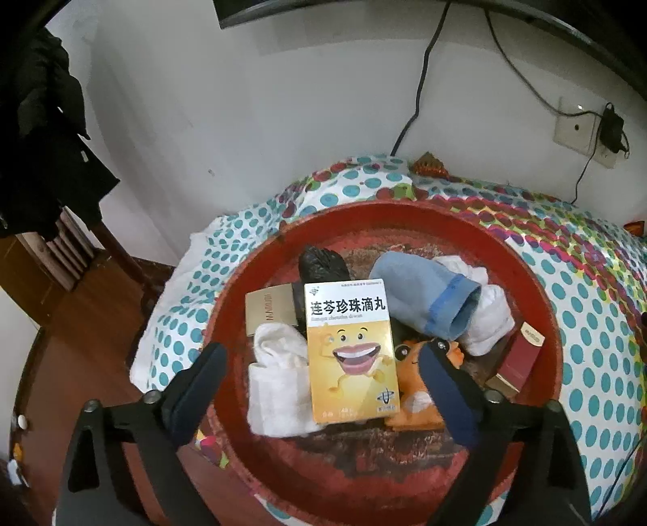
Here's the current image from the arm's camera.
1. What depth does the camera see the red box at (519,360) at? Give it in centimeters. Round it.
about 15 centimeters
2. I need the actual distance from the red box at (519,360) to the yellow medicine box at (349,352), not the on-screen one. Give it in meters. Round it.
about 0.15 meters
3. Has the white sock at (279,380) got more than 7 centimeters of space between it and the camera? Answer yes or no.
yes
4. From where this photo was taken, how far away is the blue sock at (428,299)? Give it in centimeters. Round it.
about 17 centimeters
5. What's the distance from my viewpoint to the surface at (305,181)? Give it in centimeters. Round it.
about 45 centimeters
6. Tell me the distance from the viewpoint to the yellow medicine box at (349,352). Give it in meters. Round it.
about 0.14 meters
